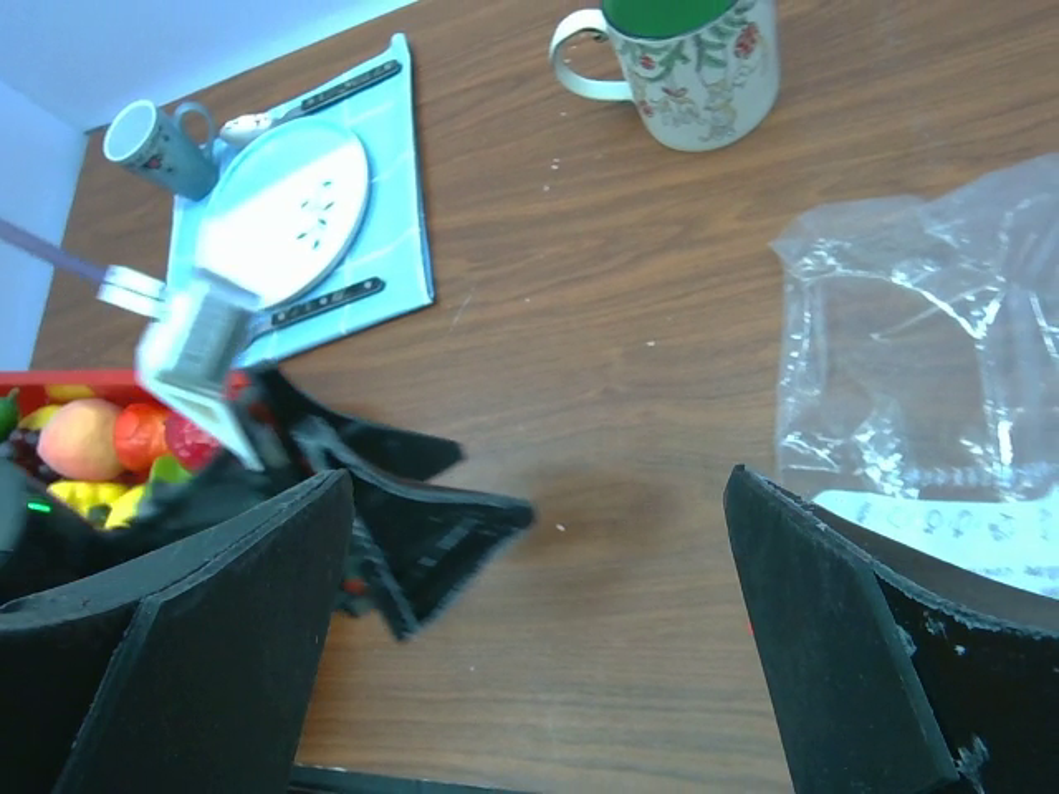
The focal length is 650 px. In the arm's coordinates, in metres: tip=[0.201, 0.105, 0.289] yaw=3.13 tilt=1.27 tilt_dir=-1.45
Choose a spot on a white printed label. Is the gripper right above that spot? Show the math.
White printed label: at (1005, 541)
Where the gripper would land: (728, 587)
Error right in the image ≈ 0.140 m
Error up in the image ≈ 0.014 m
Image right, in the arm's axes = (cos(yaw), sin(yaw)) = (cos(3.13), sin(3.13)) = (-1.000, 0.012)
Image up, in the arm's axes = (-sin(yaw), cos(yaw)) = (-0.012, -1.000)
Move = error right × image right + error up × image up = 0.140 × (-1.000, 0.012) + 0.014 × (-0.012, -1.000) = (-0.140, -0.012) m
Goal = tip + move = (0.201, 0.105) + (-0.140, -0.012) = (0.061, 0.093) m
Distance to move = √((-0.140)² + (-0.012)²) = 0.141 m
Lined up (within 0.02 m)? 0.141 ≥ 0.02, so no
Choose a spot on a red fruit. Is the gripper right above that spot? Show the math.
Red fruit: at (189, 442)
Where the gripper would land: (728, 587)
Error right in the image ≈ -0.348 m
Error up in the image ≈ 0.104 m
Image right, in the arm's axes = (cos(yaw), sin(yaw)) = (cos(3.13), sin(3.13)) = (-1.000, 0.012)
Image up, in the arm's axes = (-sin(yaw), cos(yaw)) = (-0.012, -1.000)
Move = error right × image right + error up × image up = -0.348 × (-1.000, 0.012) + 0.104 × (-0.012, -1.000) = (0.347, -0.108) m
Goal = tip + move = (0.201, 0.105) + (0.347, -0.108) = (0.548, -0.003) m
Distance to move = √(0.347² + (-0.108)²) = 0.363 m
Lined up (within 0.02 m)? 0.363 ≥ 0.02, so no
